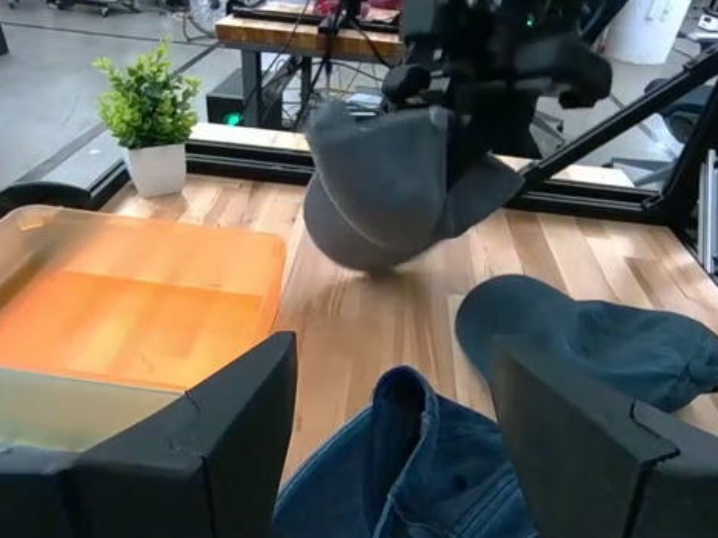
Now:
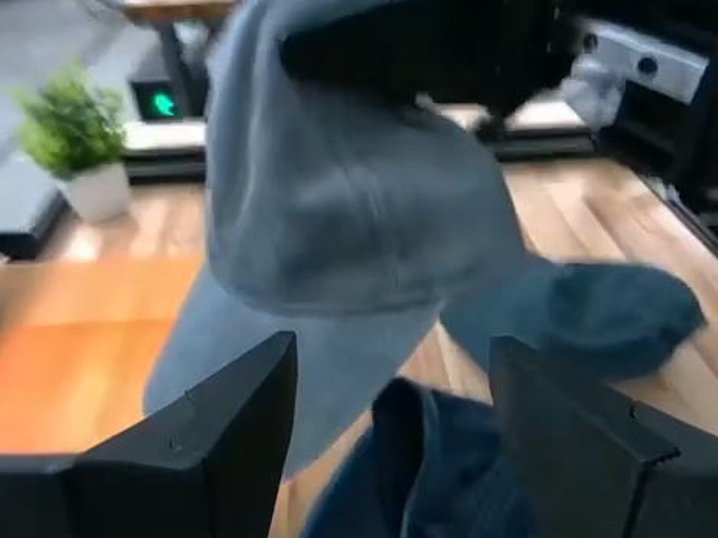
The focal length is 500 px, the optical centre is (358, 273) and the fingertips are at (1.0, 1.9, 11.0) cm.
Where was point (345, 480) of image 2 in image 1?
[331, 455]
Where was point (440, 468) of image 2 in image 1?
[433, 462]
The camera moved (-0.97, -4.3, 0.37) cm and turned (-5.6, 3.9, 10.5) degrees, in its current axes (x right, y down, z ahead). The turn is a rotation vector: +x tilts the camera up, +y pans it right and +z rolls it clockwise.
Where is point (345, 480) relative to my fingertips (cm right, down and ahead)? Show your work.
Match in image 1: (331, 455)
Lens distortion: small
Corrected for the turn = (331, 455) rotated by (5.6, -3.9, -10.5) degrees = (327, 407)
Shift in y = 407 - 480 = -73 px
Pixels from centre = 407 - 273 = 134 px
Depth = (focal length × move down - pixels from centre × move ahead) / shift = (500 × (-4.3) - 134 × 0.37) / (-73) = (-2150 - 49.58) / (-73) = -2199.58 / (-73) = 30.1 cm
Right of the camera = (x - centre x) × depth / focal length = (345 - 358) × 30.1 / 500 = -0.8 cm
Down from the camera = (y - centre y) × depth / focal length = (480 - 273) × 30.1 / 500 = 12.5 cm
Offset = (right, down, depth) - fingertips = (-0.8, 12.5, 30.1) - (1.0, 1.9, 11.0) = (-1.8, 10.6, 19.1) cm
Between the fingers? no
